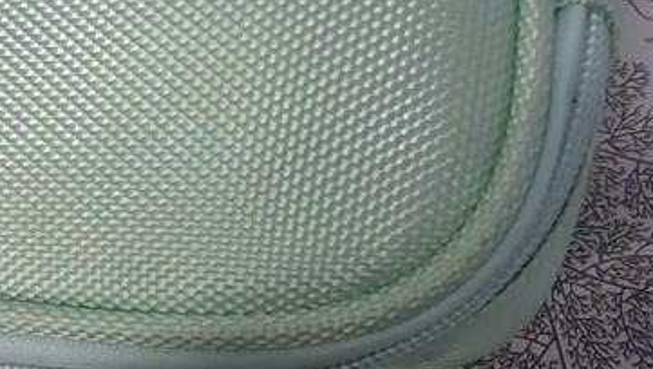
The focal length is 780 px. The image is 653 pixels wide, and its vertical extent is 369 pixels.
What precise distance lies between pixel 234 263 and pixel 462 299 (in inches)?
1.17

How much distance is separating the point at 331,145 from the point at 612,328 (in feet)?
0.343

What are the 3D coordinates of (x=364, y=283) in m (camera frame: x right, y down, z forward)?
(0.005, 0.012, 0.098)

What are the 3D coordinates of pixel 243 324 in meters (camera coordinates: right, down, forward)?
(-0.011, 0.018, 0.101)

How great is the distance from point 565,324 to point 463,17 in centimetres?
9.8

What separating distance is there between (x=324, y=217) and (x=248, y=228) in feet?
0.034

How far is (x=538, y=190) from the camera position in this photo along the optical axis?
102mm

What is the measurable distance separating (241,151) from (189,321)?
23mm

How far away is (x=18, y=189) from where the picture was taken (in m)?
0.110

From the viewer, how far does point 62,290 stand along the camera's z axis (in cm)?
10.6

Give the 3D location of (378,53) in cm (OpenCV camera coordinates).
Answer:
(0.7, -1.6, 10.4)

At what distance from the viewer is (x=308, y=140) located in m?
0.103

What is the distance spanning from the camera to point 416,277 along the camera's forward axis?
9.7cm

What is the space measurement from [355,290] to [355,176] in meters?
0.014

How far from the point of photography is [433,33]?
104mm

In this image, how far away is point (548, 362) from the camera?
0.581 ft

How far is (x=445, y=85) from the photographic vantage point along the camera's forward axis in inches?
4.04

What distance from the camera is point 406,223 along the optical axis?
98 millimetres
